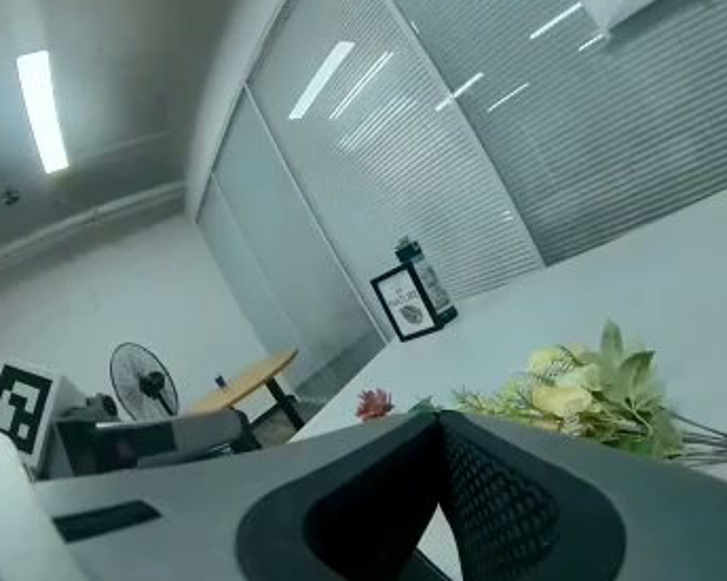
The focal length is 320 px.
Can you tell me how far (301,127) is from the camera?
1.64 metres

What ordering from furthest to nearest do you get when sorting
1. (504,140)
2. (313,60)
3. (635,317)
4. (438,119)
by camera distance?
1. (313,60)
2. (438,119)
3. (504,140)
4. (635,317)

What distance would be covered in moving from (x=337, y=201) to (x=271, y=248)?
1.00 metres

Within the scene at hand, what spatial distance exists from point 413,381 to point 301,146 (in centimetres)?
152.1

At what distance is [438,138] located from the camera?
1.09m

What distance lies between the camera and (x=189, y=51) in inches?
87.13

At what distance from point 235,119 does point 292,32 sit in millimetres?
906

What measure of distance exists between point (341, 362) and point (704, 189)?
240.7 cm

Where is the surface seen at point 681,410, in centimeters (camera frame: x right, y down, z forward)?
(26.2, 11.5, 18.3)

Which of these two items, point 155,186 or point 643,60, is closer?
point 643,60

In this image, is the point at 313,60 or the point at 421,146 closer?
the point at 421,146

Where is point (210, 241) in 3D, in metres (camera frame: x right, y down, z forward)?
(-1.763, -0.522, 3.616)

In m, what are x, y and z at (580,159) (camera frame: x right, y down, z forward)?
(0.649, -0.400, 0.774)

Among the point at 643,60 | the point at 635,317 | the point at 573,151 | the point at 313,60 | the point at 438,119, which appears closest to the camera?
the point at 635,317

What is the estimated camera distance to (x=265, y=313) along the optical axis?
3249 millimetres

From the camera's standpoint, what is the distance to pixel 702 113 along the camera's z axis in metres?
0.46

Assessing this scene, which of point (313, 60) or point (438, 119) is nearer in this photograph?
point (438, 119)

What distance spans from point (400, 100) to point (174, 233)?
350.7 centimetres

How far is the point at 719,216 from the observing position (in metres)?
0.34

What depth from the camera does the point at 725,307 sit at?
216 mm

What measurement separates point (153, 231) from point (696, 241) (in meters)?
4.49

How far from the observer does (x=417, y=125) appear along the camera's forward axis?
1130mm

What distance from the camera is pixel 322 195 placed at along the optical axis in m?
1.76
